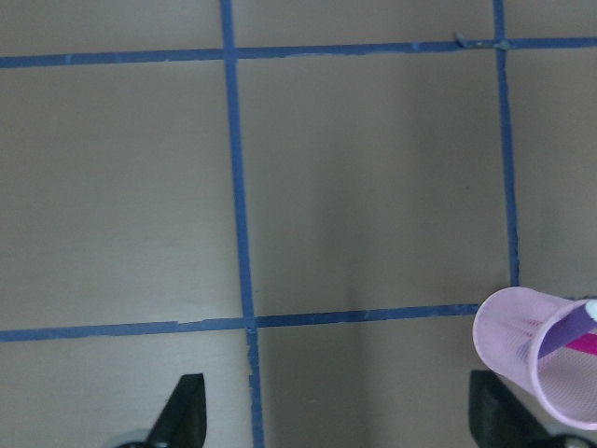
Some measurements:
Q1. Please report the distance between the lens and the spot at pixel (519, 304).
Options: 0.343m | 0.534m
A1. 0.343m

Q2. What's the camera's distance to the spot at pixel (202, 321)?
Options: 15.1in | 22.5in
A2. 15.1in

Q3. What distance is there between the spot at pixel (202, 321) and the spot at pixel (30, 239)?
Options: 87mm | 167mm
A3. 167mm

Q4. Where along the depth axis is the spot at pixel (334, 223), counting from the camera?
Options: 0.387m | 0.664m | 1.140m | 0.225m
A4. 0.387m

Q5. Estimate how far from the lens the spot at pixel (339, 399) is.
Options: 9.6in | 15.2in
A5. 15.2in

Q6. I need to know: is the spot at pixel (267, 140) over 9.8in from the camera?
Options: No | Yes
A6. Yes

